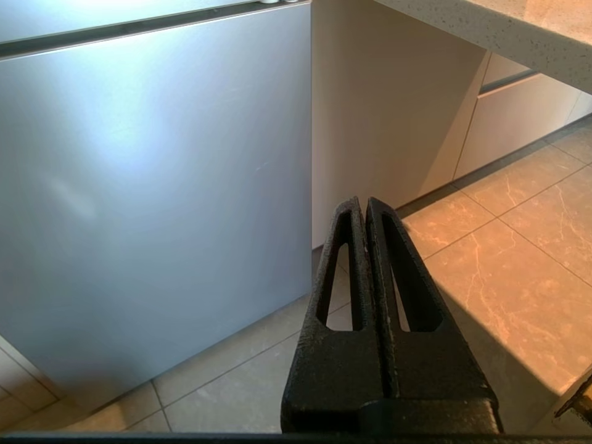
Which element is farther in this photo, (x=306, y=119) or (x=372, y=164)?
(x=372, y=164)

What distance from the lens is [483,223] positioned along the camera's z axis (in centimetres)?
126.5

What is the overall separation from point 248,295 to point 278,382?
0.729 feet

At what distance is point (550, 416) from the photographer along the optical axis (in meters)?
0.857

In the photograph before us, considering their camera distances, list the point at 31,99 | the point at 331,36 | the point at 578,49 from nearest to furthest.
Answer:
the point at 578,49 < the point at 31,99 < the point at 331,36

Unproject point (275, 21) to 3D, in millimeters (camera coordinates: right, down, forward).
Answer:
(-30, -300, 596)

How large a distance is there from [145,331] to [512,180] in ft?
4.251

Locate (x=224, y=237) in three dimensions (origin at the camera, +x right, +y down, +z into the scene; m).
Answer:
(-0.140, 0.031, 0.809)

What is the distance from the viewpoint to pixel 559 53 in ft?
1.244

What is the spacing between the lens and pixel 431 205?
1345 millimetres

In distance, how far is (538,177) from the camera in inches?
55.07

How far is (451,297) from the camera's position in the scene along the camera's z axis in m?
1.088

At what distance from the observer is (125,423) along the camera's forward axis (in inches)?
36.61

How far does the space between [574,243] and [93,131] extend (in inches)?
52.12

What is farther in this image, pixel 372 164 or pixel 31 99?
pixel 372 164

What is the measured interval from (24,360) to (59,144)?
55.0 cm

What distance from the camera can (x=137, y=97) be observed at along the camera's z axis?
56.6 cm
